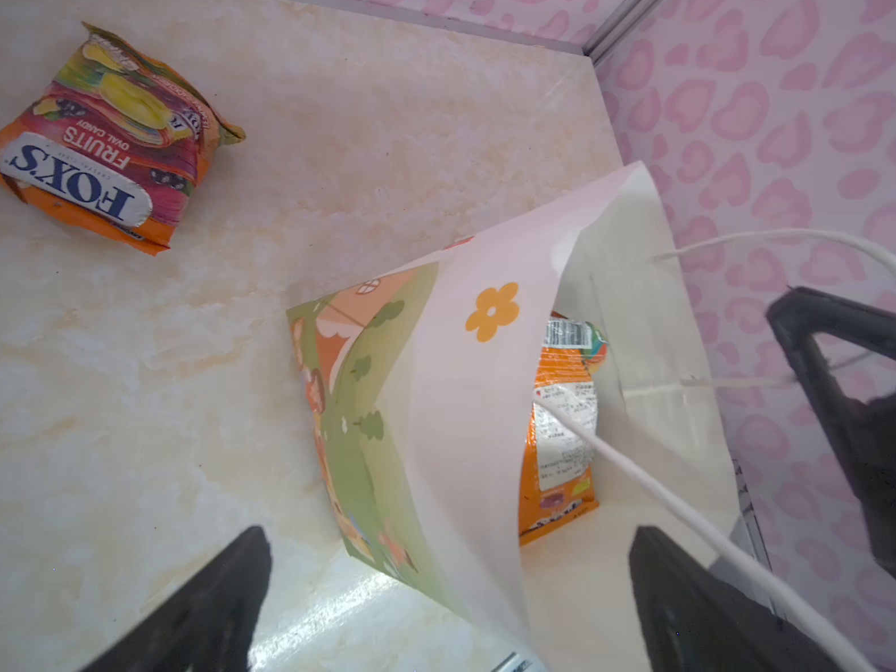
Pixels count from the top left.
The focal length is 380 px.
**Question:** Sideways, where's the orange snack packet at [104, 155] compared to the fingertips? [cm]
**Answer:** 24.9 left

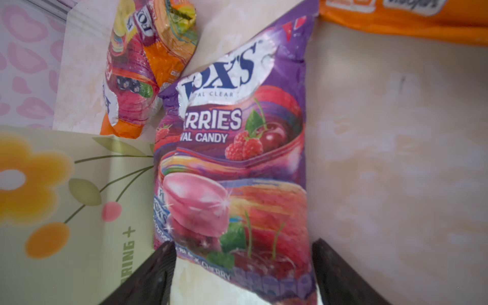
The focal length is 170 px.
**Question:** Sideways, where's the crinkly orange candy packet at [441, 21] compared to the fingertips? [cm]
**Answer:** 7.8 right

